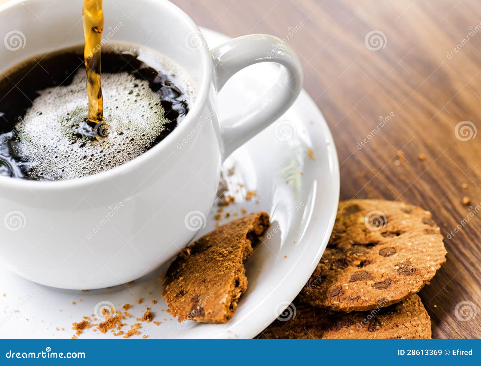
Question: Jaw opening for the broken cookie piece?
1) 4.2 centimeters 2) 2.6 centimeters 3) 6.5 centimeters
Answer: 2

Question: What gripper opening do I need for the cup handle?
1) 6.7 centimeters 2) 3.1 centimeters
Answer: 2

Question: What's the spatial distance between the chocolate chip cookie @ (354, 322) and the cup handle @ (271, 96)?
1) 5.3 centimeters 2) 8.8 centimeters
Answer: 2

